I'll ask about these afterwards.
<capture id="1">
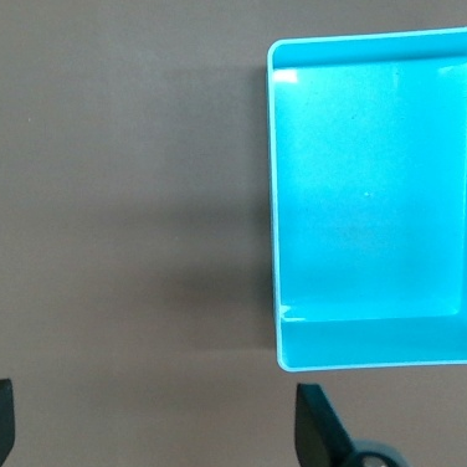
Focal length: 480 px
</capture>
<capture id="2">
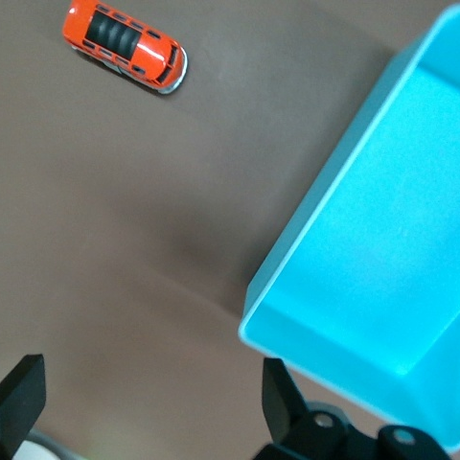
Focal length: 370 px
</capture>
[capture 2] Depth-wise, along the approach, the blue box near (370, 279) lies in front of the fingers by 25.5 cm.
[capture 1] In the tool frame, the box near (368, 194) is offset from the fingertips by 21.7 cm to the right, 4.5 cm up and 38.8 cm forward.
